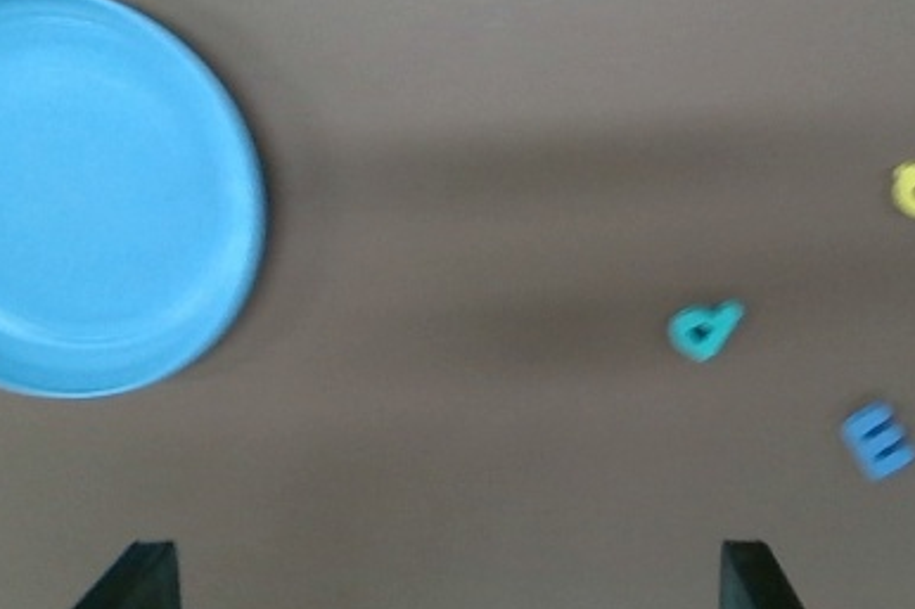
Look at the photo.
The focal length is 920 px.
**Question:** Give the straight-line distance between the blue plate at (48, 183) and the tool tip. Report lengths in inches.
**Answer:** The fingertips are 13.9 inches from the blue plate at (48, 183).

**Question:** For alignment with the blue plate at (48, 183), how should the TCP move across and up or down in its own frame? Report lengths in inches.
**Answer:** In the gripper frame, pointing the fingers straight at the blue plate at (48, 183) calls for a shift of 8.3 inches left and 2.1 inches up.

